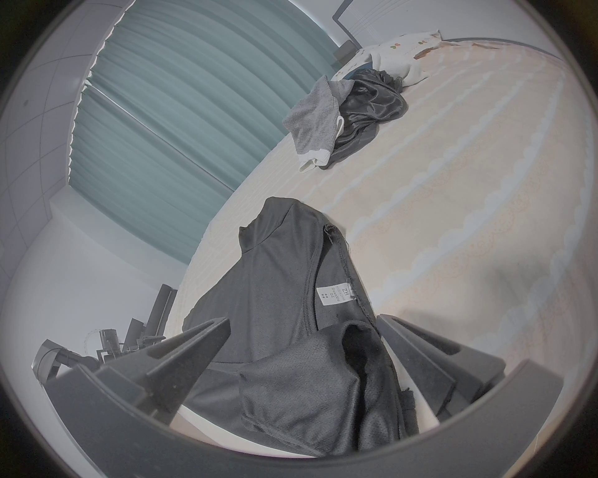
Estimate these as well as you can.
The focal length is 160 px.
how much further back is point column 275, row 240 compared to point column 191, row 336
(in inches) 9.1 inches
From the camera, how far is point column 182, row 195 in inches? 60.9 inches
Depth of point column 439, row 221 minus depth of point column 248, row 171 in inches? -55.1 inches
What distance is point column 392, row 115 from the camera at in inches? 9.2 inches
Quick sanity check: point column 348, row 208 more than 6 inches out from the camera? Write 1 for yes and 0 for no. 1
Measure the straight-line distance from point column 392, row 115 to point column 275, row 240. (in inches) 13.1 inches
